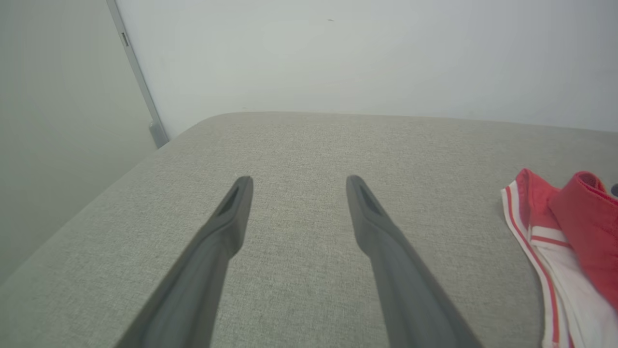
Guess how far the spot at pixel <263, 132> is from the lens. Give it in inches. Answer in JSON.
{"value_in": 16.7}
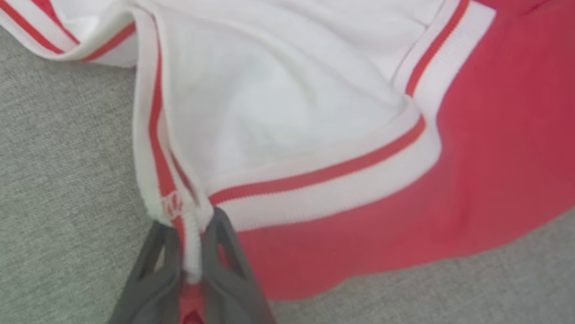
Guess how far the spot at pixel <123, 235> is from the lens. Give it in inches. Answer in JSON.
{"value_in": 4.9}
